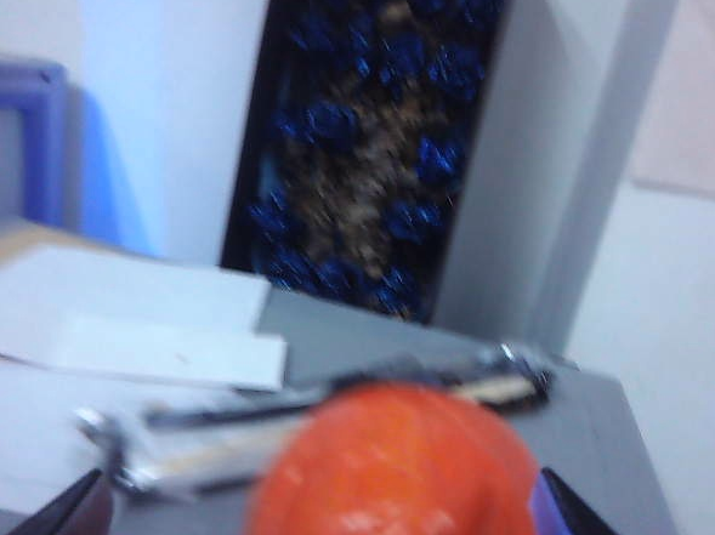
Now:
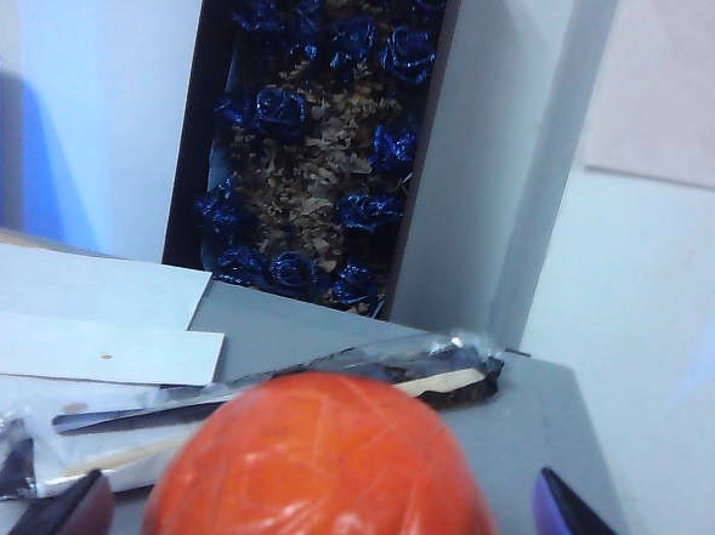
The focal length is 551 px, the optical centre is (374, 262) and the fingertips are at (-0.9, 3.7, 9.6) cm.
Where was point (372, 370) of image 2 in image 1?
[431, 381]
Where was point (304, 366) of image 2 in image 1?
[365, 373]
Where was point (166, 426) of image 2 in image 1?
[247, 427]
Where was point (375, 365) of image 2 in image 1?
[434, 377]
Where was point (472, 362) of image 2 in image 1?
[524, 375]
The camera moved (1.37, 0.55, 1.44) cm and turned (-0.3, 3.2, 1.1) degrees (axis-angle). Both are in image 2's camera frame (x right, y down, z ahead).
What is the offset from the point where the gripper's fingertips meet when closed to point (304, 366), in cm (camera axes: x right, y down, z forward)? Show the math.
Match in image 1: (365, 373)
Lens distortion: small
Without the rotation = (365, 373) rotated by (0.3, -3.2, -1.1) degrees = (336, 371)
Shift in x = 336 - 304 = 32 px
Pixels from centre = 336 - 374 = -38 px
Depth = (focal length · move right - pixels from centre · move ahead) / shift = (551 · 1.37 - (-38) · 1.44) / 32 = (754.87 - (-54.72)) / 32 = 809.59 / 32 = 25.3 cm
Right of the camera = (x - centre x) · depth / focal length = (304 - 374) · 25.3 / 551 = -3.2 cm
Down from the camera = (y - centre y) · depth / focal length = (366 - 262) · 25.3 / 551 = 4.8 cm
Offset = (right, down, depth) - fingertips = (-3.2, 4.8, 25.3) - (-0.9, 3.7, 9.6) = (-2.3, 1.1, 15.7) cm
Would closing now pinch that exact spot? no
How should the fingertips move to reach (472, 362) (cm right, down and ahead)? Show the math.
Match in image 1: (524, 375)
Lens distortion: small
Without the rotation = (524, 375) rotated by (0.3, -3.2, -1.1) degrees = (493, 368)
Shift in x = 493 - 472 = 21 px
Pixels from centre = 493 - 374 = 119 px
Depth = (focal length · move right - pixels from centre · move ahead) / shift = (551 · 1.37 - 119 · 1.44) / 21 = (754.87 - 171.36) / 21 = 583.51 / 21 = 27.8 cm
Right of the camera = (x - centre x) · depth / focal length = (472 - 374) · 27.8 / 551 = 4.9 cm
Down from the camera = (y - centre y) · depth / focal length = (362 - 262) · 27.8 / 551 = 5.0 cm
Offset = (right, down, depth) - fingertips = (4.9, 5.0, 27.8) - (-0.9, 3.7, 9.6) = (5.8, 1.3, 18.2) cm
Would closing now pinch that exact spot? no
